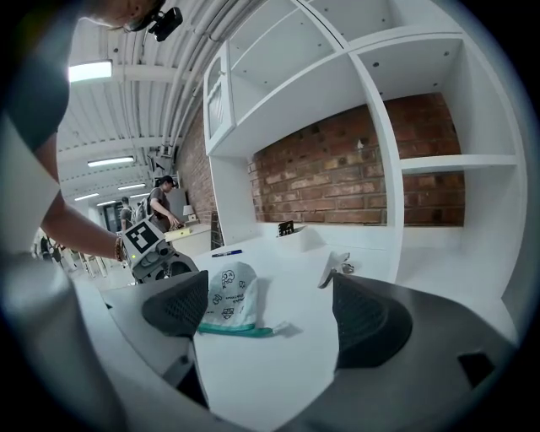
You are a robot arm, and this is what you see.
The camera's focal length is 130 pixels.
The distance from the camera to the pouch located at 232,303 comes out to 25 centimetres.
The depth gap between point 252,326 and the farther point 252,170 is 68 centimetres.
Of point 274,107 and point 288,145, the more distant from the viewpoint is point 288,145.
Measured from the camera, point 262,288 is 30 centimetres away.
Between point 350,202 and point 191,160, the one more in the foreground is point 350,202.
